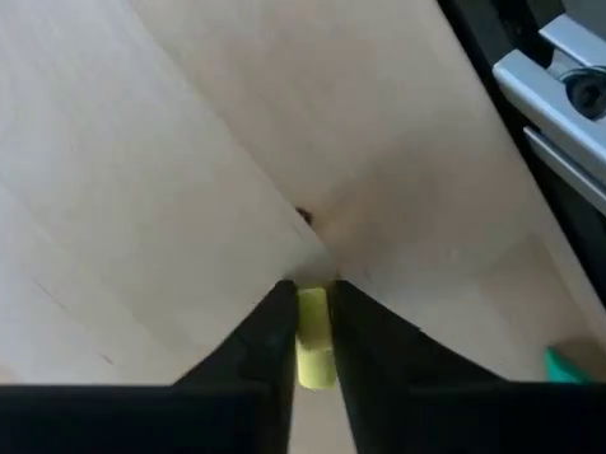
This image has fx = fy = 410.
[request] Quick one: depth of the point at (363,200) (centimeters)? Format: JSON
[reply] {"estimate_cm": 9.6}
[request] How far from the camera would you say the point at (57,351) is (centimeters)? Format: JSON
[reply] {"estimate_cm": 9.8}
[request] how far away is the point at (245,37) from the camera in this shot
Answer in centimeters. Format: JSON
[reply] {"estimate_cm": 7.9}
[request] what depth is the point at (96,299) at
Answer in centimeters. Format: JSON
[reply] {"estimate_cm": 9.4}
